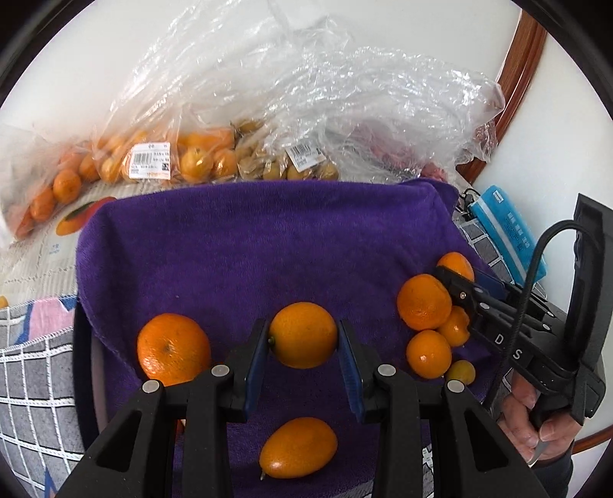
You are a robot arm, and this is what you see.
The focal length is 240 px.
point column 415, row 146 distance from lens	22.7 cm
closer to camera (point column 479, row 151 vs point column 222, row 311)	point column 222, row 311
farther object (point column 423, row 176 | point column 471, row 248)	point column 423, row 176
depth of point column 463, row 202	31.3 cm
